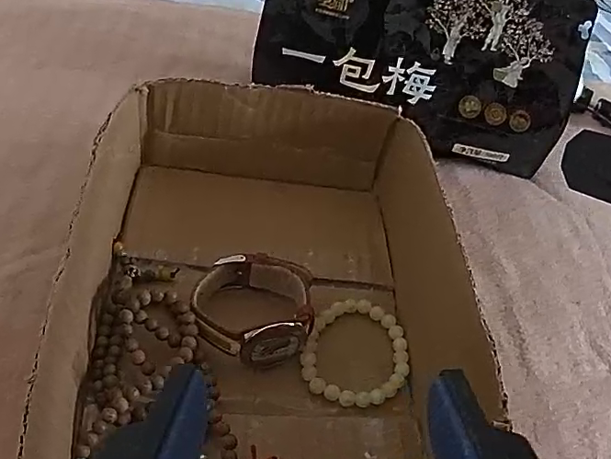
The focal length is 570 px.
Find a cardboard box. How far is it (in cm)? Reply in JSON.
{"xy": [200, 172], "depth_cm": 34.8}
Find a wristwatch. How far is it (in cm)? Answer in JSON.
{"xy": [262, 347], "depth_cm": 25.6}
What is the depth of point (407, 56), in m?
0.381
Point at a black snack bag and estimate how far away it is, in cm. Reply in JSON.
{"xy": [476, 48], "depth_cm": 37.7}
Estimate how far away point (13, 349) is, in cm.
24.2
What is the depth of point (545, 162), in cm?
45.7
